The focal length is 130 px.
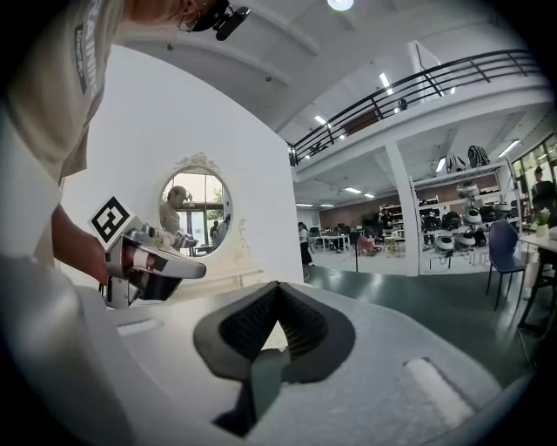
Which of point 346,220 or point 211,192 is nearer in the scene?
point 211,192

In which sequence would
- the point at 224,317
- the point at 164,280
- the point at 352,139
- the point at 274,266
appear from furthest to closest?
1. the point at 352,139
2. the point at 274,266
3. the point at 164,280
4. the point at 224,317

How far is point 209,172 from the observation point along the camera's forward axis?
31.35 inches

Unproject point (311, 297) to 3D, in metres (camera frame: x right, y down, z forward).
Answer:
(0.022, 0.052, 0.081)

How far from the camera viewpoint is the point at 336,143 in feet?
8.00

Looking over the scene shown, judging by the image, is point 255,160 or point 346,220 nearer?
point 255,160

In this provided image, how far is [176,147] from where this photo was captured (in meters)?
0.66

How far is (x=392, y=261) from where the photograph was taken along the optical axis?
8.864 ft

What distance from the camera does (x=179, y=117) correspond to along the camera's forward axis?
676mm

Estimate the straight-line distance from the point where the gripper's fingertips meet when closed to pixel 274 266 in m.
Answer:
0.97

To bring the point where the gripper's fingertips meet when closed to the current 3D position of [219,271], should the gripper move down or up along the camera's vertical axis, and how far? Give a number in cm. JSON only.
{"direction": "down", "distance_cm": 25.7}

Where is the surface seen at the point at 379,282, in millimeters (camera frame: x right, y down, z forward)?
(1684, 1047, 1799)

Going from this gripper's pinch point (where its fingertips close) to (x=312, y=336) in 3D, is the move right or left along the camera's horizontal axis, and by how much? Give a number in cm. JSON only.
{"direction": "right", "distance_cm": 2.8}

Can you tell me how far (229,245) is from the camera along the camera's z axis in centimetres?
79.8

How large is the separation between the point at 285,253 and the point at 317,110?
15.937 ft

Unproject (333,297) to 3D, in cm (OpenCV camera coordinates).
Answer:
(3.7, 5.2, 7.9)

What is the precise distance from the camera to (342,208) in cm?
510.4

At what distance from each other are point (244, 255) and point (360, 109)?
3478mm

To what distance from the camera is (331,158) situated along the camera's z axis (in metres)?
2.67

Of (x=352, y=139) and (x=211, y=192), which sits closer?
(x=211, y=192)

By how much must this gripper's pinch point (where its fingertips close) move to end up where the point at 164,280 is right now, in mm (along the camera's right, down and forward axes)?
(-166, 38, 46)

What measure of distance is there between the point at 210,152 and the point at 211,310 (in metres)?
1.02

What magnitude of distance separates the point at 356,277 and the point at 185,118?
327.6 centimetres

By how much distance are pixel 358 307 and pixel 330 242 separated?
5520 millimetres

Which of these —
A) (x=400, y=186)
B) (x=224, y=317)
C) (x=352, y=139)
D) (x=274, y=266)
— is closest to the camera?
(x=224, y=317)

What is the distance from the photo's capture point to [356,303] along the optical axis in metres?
0.07

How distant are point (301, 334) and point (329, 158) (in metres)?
3.21
